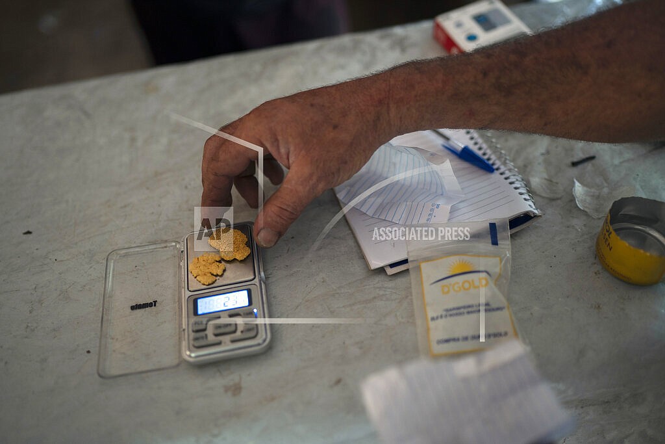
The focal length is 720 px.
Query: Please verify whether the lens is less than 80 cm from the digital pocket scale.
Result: Yes.
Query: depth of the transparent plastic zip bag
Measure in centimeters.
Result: 51.8
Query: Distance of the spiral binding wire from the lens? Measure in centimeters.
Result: 61.6
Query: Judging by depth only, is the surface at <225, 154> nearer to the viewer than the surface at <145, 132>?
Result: Yes.
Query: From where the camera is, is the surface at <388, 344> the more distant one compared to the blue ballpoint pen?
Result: No.
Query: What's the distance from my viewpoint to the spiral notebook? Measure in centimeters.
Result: 58.2
